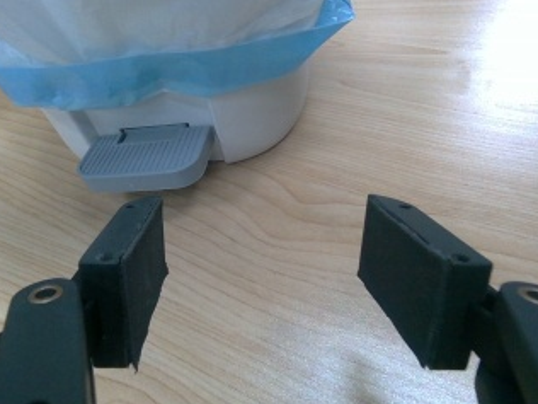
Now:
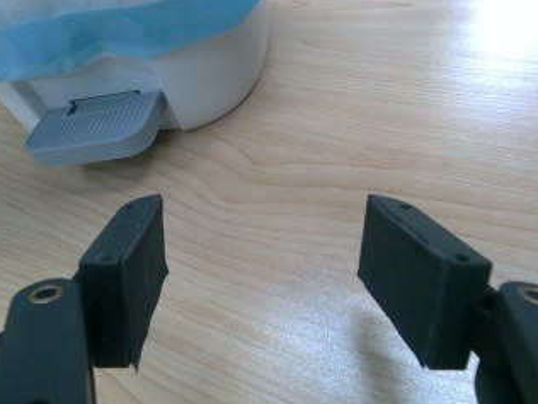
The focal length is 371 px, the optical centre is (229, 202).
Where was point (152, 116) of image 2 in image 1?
[203, 150]
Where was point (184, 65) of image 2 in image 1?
[237, 104]
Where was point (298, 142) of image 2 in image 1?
[341, 182]
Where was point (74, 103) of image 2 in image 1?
[123, 131]
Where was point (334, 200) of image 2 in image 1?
hidden
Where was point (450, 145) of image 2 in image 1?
[492, 195]
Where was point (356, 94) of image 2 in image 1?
[396, 138]
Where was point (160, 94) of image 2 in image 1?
[211, 129]
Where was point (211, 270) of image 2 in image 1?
[259, 305]
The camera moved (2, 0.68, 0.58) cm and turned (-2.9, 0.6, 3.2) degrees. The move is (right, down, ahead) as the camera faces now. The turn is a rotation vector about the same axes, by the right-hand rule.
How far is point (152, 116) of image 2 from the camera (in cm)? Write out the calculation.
Same point in image 1: (203, 150)
Lens distortion: small
Corrected for the turn = (203, 150) rotated by (2.9, -0.6, -3.2) degrees = (195, 132)
Parallax in x = 195 − 152 = 43 px
Pixels from centre = 195 − 229 = -34 px
Depth = (focal length × move right − pixels from centre × move ahead) / parallax = (371 × 2 − (-34) × 0.58) / 43 = (742 − (-19.72)) / 43 = 761.72 / 43 = 17.7 cm
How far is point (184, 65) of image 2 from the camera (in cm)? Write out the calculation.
Same point in image 1: (237, 104)
Lens distortion: small
Corrected for the turn = (237, 104) rotated by (2.9, -0.6, -3.2) degrees = (227, 83)
Parallax in x = 227 − 184 = 43 px
Pixels from centre = 227 − 229 = -2 px
Depth = (focal length × move right − pixels from centre × move ahead) / parallax = (371 × 2 − (-2) × 0.58) / 43 = (742 − (-1.16)) / 43 = 743.16 / 43 = 17.3 cm
